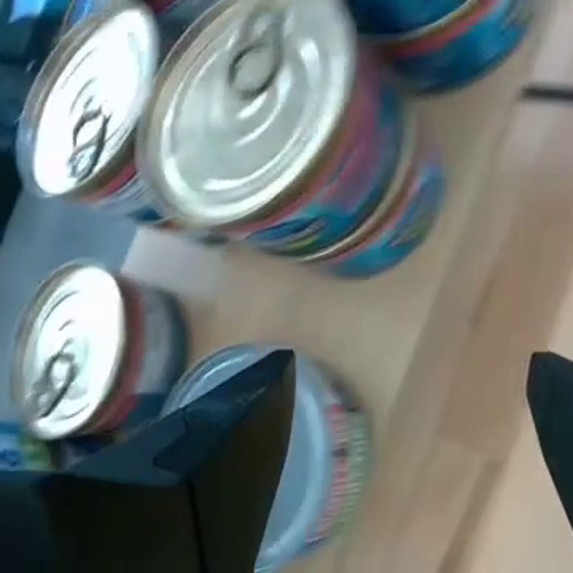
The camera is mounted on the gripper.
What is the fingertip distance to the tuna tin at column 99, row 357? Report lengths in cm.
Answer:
18.0 cm
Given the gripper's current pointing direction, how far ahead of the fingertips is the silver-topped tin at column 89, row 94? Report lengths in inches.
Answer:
5.0 in
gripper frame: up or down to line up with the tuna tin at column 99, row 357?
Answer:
down
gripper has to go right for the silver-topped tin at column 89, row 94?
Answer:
no
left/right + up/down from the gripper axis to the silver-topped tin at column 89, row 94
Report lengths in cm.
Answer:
12.1 cm to the left, 6.0 cm up
